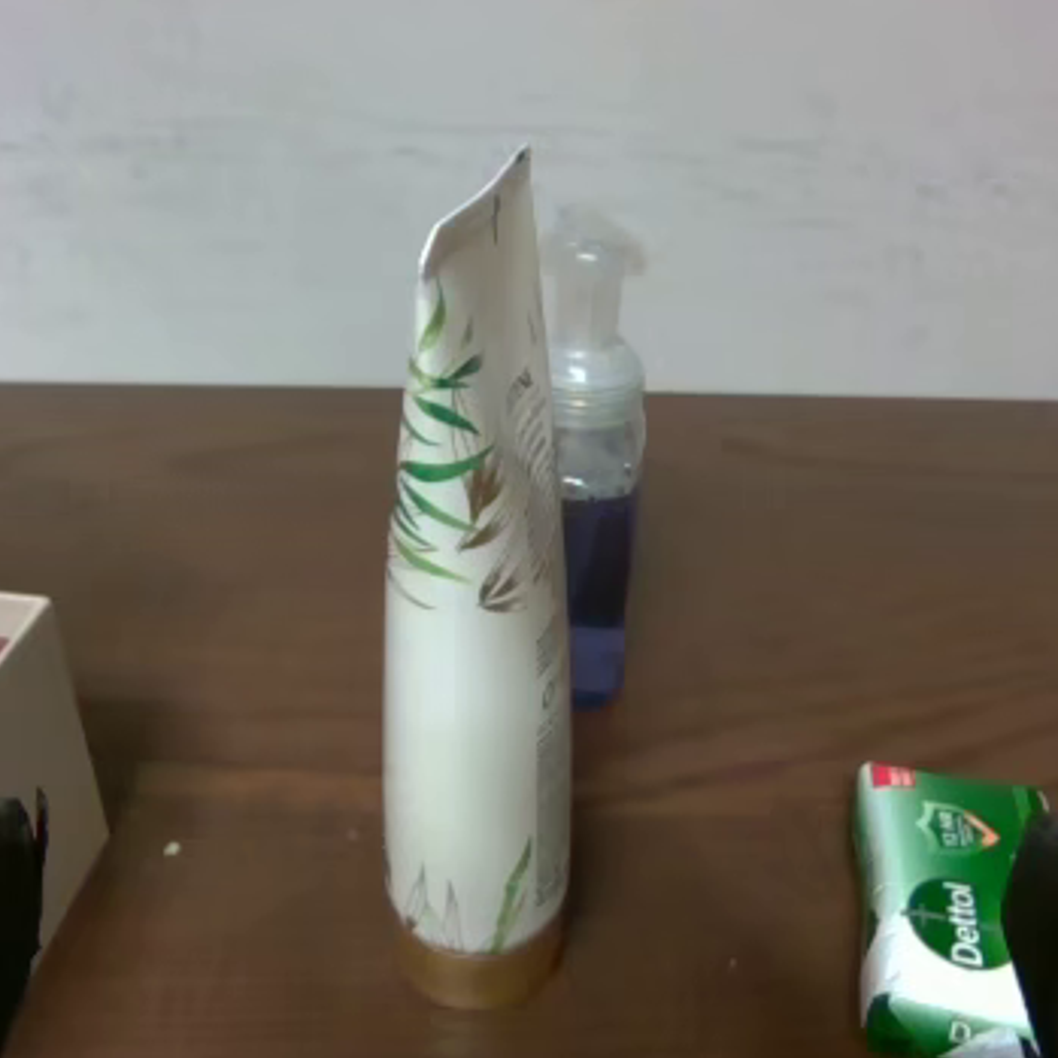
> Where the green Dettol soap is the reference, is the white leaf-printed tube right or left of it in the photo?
Left
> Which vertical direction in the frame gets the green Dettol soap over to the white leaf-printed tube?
Up
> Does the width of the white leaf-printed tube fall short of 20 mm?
No
